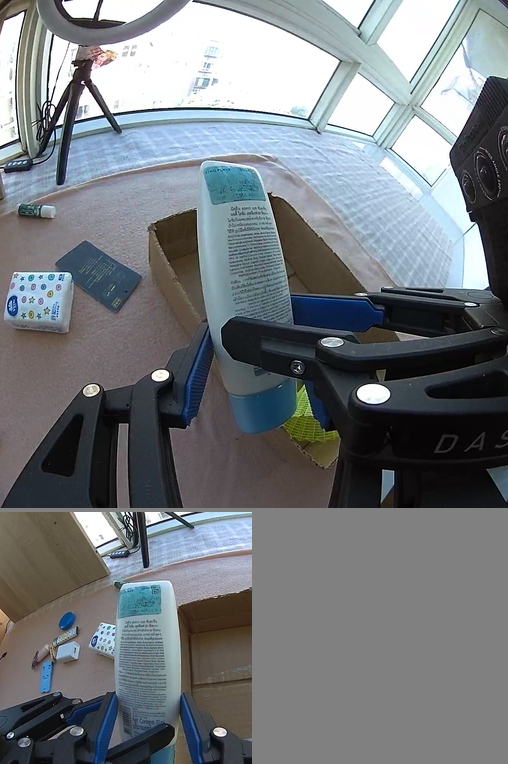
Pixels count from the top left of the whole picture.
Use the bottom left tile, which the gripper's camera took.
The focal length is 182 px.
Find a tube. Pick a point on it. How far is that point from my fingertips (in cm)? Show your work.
Where the fingertips would meet: at (149, 700), depth ~ 12.9 cm
Tube: at (146, 651), depth ~ 10.7 cm
Ahead = object depth - fingertip depth = 10.7 - 12.9 = -2.2 cm
Right of the fingertips ~ -0.2 cm
Down from the fingertips ~ -3.5 cm
Straight-line distance = sqrt(ahead**2 + right**2 + down**2) = sqrt((-2.2)**2 + (-0.2)**2 + (-3.5)**2) = 4.1 cm
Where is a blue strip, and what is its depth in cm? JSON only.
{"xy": [46, 676], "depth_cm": 36.9}
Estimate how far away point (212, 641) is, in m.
0.246
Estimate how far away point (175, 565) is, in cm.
35.8
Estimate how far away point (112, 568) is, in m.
0.467
